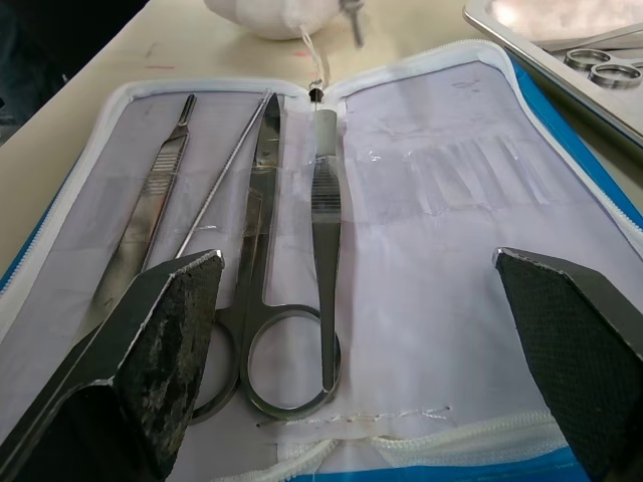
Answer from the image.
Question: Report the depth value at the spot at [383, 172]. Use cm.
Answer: 13.1 cm

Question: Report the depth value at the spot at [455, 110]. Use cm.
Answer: 14.8 cm

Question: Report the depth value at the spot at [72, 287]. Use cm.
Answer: 10.4 cm

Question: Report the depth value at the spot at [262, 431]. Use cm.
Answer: 8.2 cm

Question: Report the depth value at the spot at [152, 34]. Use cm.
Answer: 25.1 cm

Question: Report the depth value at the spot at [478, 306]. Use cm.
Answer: 9.6 cm

